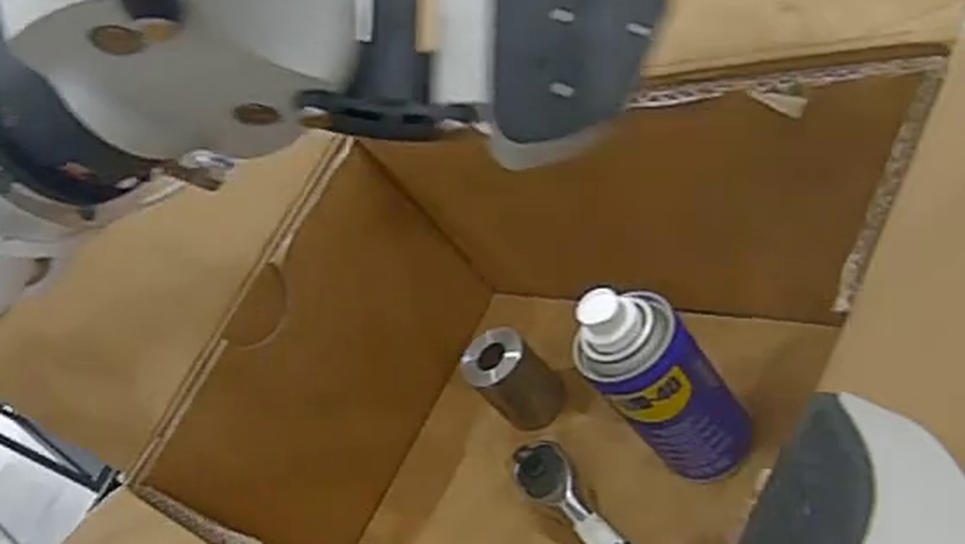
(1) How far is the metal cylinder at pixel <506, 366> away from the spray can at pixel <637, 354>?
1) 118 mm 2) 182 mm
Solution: 1)
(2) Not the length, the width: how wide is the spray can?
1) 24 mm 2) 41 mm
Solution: 2)
